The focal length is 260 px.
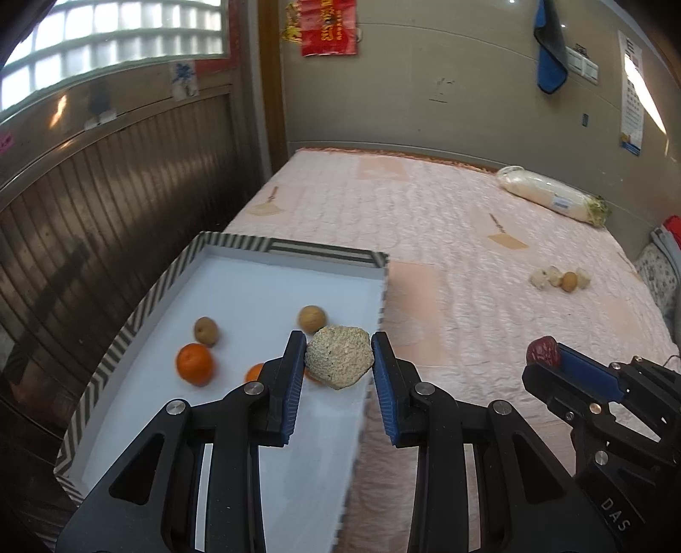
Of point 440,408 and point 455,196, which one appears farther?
point 455,196

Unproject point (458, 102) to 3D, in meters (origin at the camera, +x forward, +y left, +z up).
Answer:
(0.576, -0.354, 0.511)

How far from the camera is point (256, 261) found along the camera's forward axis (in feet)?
0.954

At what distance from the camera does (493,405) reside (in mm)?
65

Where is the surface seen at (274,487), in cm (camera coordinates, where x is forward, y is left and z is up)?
(13.1, 4.2, -14.1)

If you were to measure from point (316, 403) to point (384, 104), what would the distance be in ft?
2.508

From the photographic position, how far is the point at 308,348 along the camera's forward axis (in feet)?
0.373

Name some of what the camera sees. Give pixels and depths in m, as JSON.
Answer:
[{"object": "bed", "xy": [447, 238], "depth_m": 0.331}, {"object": "tray", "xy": [298, 251], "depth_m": 0.272}]

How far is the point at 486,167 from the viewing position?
1.929 ft

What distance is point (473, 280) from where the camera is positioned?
275 mm

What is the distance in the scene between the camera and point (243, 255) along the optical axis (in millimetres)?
289

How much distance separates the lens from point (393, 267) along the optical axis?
290mm

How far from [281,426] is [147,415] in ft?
0.601

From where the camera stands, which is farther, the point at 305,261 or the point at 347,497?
the point at 305,261

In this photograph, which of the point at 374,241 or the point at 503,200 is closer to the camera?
the point at 374,241

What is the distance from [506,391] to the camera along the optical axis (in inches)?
6.87

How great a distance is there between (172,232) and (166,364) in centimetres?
30.3

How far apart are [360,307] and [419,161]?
0.478 metres
